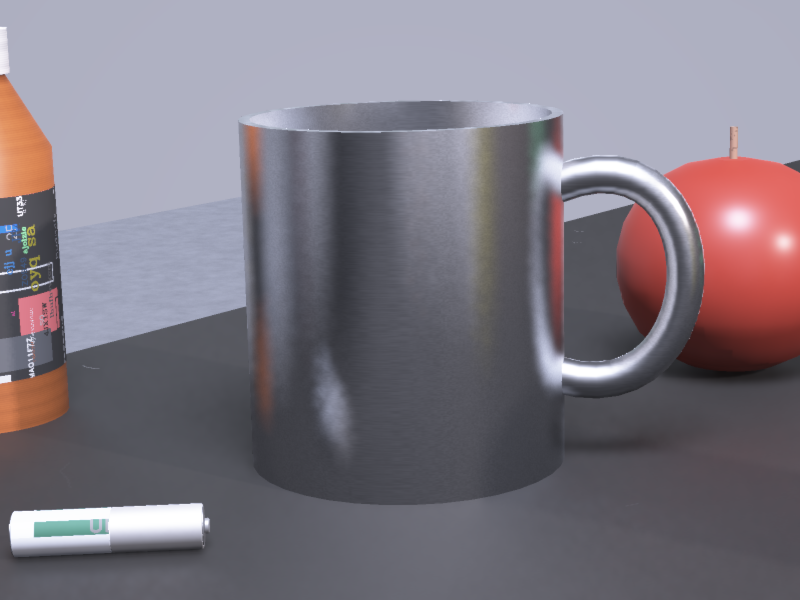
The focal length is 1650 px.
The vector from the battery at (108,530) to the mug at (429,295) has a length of 0.094 m.
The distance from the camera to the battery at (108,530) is 0.378 m.
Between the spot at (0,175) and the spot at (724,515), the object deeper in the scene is the spot at (0,175).
